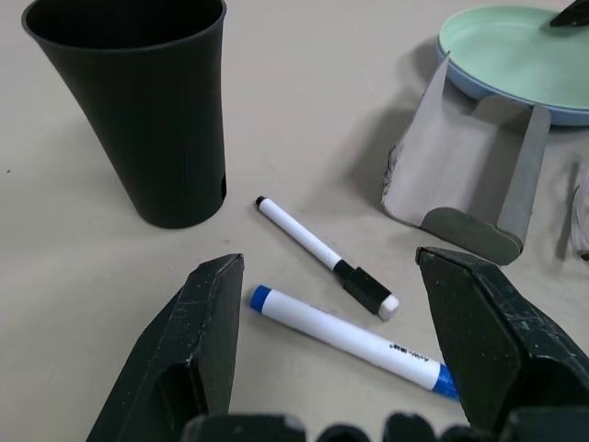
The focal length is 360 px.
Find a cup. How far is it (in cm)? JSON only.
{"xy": [138, 62], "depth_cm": 12.8}
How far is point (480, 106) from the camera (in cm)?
27.7
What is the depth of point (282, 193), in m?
0.227
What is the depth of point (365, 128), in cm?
27.6
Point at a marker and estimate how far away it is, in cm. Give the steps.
Location: (383, 354)
Opposite edges: (352, 354), (363, 329)
Size in the image = sqrt((363 - 352)^2 + (354 - 329)^2) = 27 px
Physical size: about 1.2 cm
Distance = focal length * physical size / size in the image = 360 * 1.2 / 27 = 16.0 cm
